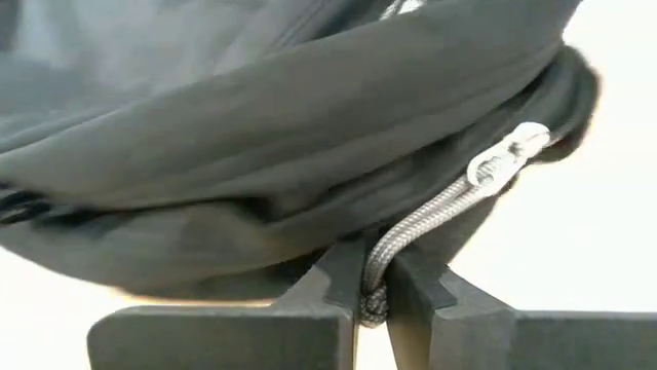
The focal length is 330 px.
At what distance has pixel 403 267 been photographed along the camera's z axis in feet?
0.249

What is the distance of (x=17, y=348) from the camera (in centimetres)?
18.0

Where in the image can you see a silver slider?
[509, 154]

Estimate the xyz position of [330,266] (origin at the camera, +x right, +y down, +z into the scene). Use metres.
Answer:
(0.000, 0.018, 0.075)

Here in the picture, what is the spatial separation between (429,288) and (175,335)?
0.047 meters

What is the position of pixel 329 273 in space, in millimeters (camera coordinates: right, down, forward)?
(0, 18, 72)

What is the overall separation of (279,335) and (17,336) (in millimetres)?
235

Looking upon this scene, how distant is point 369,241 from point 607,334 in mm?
61

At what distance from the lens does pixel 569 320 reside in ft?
0.115

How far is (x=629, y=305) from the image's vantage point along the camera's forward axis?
0.443ft

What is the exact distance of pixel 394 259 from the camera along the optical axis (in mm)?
82

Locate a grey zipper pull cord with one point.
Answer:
(412,222)

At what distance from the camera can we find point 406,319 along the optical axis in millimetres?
65

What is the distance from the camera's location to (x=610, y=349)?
1.41 inches

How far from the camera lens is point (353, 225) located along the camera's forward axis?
4.07 inches
